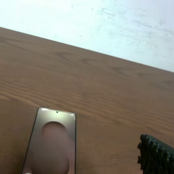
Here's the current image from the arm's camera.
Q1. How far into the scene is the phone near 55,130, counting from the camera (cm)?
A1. 28.9 centimeters

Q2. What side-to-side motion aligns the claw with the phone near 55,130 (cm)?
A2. 2.4 centimeters left

